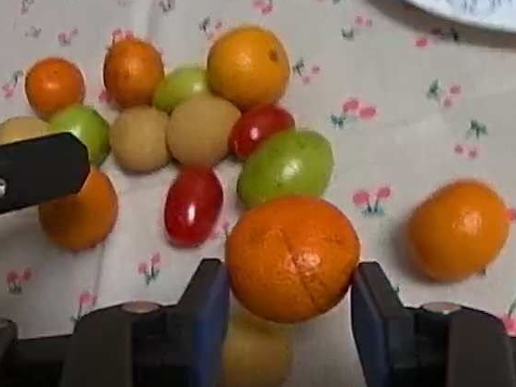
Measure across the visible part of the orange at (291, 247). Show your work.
Physical size ≈ 2.8 cm
Opposite edges: (281, 197), (306, 319)
Size in pixels = √((306 - 281)² + (319 - 197)²) = 125 px
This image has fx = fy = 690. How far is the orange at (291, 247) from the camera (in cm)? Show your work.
Depth = focal length × physical size / size in pixels = 690 × 2.8 / 125 = 15.5 cm
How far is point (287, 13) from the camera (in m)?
0.321
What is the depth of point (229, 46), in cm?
27.3
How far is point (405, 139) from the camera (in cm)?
24.9
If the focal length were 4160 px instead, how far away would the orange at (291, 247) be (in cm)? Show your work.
Depth = focal length × physical size / size in pixels = 4160 × 2.8 / 125 = 93.2 cm
